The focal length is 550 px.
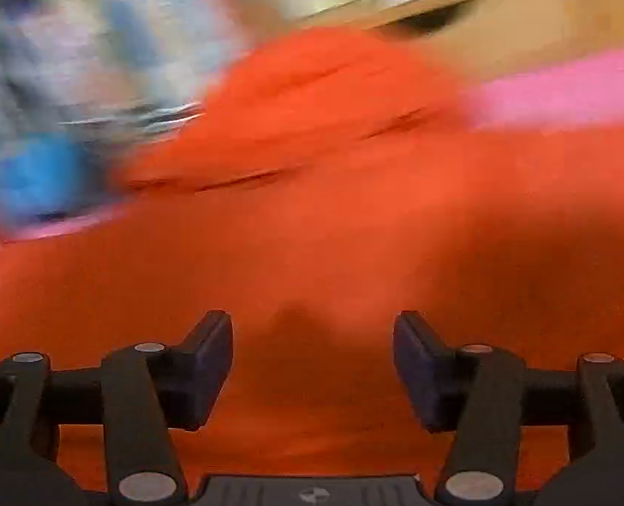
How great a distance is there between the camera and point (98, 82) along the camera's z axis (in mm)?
482

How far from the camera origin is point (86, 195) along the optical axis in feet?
1.61

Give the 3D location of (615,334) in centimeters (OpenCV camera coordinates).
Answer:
(9.3, 2.7, 15.3)

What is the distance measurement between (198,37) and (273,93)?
0.11m

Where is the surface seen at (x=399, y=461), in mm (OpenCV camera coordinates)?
(26, 63, 159)

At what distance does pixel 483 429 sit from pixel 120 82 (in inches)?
19.48

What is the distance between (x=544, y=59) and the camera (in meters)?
0.38

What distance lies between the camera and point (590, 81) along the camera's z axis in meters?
0.35

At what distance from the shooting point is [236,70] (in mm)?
411

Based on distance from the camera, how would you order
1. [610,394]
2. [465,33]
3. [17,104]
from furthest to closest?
1. [17,104]
2. [465,33]
3. [610,394]

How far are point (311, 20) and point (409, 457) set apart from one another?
0.36 metres

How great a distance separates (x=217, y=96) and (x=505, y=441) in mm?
392

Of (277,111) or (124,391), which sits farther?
(277,111)

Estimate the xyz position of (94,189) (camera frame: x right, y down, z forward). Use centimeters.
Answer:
(-20.4, -5.7, 49.4)

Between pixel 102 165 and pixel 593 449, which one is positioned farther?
pixel 102 165

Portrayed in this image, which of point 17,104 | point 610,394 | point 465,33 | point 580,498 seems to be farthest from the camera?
point 17,104

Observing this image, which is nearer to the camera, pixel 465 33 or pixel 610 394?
pixel 610 394

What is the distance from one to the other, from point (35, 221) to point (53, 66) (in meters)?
0.16

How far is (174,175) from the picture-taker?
1.227 feet

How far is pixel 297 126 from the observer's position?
388mm

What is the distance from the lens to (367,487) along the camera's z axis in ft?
0.20

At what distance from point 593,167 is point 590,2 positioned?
0.24 meters

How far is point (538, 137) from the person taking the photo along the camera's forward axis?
0.21 meters
